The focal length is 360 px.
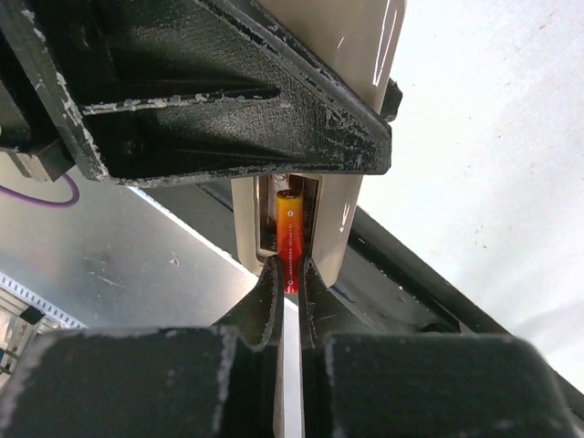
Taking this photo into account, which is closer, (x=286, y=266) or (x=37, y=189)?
(x=286, y=266)

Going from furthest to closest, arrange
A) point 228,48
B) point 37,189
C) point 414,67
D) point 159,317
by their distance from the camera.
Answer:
point 159,317
point 37,189
point 414,67
point 228,48

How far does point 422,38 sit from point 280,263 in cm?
23.8

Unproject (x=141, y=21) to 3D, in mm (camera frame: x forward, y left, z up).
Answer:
(90, 39, 51)

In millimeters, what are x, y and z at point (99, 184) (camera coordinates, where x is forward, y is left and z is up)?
(434, 241, 45)

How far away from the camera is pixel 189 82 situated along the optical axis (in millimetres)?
96

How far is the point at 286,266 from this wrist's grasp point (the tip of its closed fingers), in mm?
24

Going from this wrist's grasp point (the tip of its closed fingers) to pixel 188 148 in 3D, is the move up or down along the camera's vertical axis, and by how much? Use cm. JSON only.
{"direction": "up", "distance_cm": 4.0}

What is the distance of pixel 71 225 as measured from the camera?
485mm

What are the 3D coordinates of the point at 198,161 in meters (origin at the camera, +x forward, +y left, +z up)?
(0.110, 0.030, 0.019)

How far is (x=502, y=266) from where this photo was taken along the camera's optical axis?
368mm

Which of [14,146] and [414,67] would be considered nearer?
[14,146]

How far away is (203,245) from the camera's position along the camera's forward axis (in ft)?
1.466

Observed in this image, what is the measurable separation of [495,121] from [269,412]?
12.26 inches

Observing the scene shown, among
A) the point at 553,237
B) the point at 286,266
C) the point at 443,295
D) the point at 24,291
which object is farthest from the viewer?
the point at 24,291

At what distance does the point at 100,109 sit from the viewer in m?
0.094

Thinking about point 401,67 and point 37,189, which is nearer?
point 401,67

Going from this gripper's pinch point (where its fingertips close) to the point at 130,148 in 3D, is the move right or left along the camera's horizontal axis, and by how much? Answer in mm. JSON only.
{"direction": "left", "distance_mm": 49}

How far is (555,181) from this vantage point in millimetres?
310

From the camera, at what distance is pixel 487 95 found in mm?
286

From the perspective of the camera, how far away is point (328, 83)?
0.090 metres

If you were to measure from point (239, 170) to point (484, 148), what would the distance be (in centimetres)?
27.5

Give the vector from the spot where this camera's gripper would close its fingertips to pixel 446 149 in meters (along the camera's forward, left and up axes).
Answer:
(0.168, -0.136, 0.082)

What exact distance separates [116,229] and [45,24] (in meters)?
0.431

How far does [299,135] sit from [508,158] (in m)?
0.280

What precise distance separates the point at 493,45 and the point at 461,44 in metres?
0.023

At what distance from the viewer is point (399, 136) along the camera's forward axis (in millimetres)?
321
